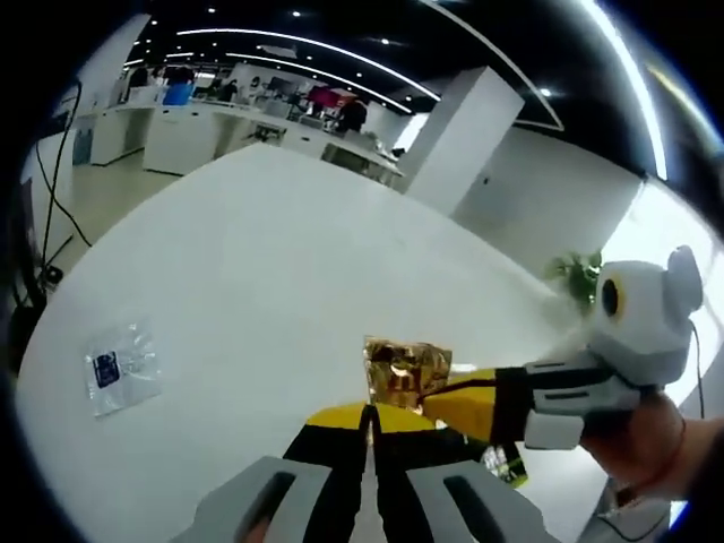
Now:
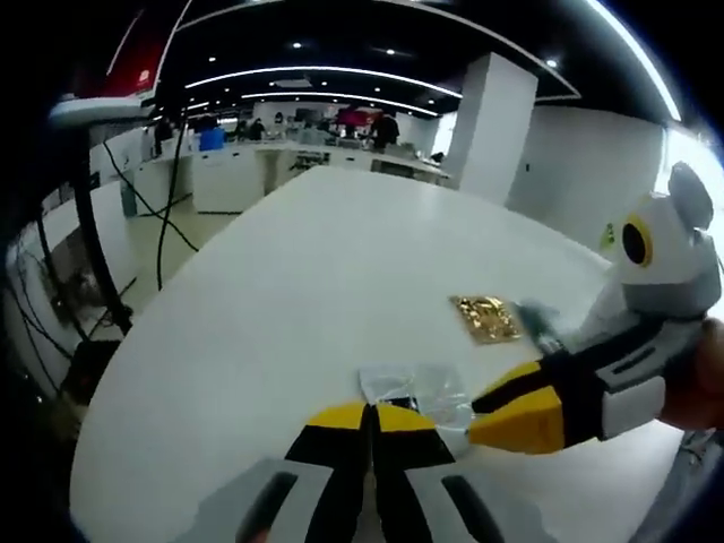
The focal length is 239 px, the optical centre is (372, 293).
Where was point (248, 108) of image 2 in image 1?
[229, 66]
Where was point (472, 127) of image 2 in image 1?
[440, 131]
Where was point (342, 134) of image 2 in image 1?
[308, 111]
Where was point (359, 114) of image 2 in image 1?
[332, 95]
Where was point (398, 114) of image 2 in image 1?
[371, 103]
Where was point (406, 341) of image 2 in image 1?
[239, 429]
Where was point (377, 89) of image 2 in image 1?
[359, 75]
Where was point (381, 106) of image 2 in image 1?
[357, 92]
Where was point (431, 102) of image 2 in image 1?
[408, 99]
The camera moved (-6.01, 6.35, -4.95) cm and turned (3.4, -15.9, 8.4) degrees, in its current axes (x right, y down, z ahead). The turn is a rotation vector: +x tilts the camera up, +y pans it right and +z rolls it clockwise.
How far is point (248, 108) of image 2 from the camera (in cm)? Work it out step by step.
In image 1: (229, 66)
Lens distortion: too large to triangulate
Depth ~ 348.2 cm
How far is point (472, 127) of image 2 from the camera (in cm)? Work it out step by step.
In image 1: (440, 131)
Lens distortion: too large to triangulate
Depth ~ 197.1 cm
